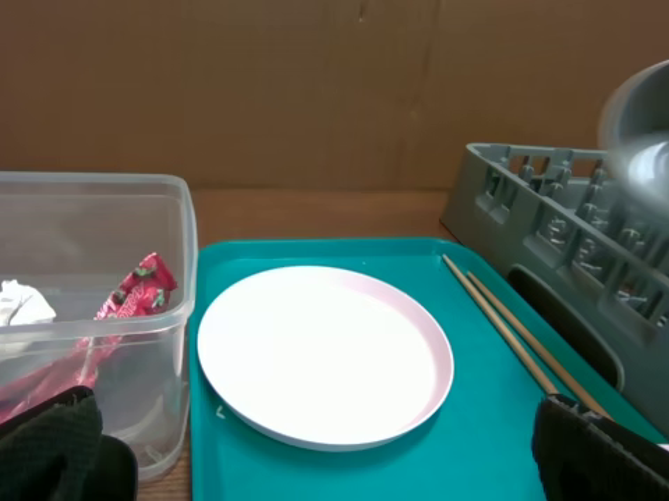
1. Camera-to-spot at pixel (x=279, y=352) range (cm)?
33.5 centimetres
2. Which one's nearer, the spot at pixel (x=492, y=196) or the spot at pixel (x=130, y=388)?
the spot at pixel (x=130, y=388)
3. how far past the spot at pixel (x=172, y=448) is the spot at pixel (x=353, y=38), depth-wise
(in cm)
29.4 centimetres
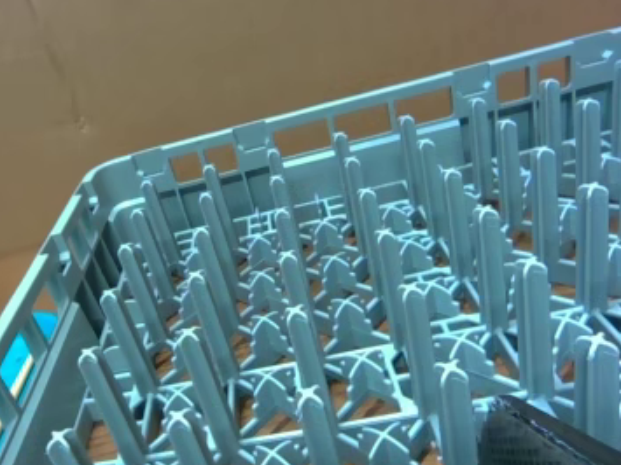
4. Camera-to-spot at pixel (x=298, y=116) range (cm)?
48.9 centimetres
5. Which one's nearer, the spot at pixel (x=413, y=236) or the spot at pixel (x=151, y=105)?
the spot at pixel (x=413, y=236)
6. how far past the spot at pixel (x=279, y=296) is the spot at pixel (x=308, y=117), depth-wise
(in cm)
8.8 centimetres
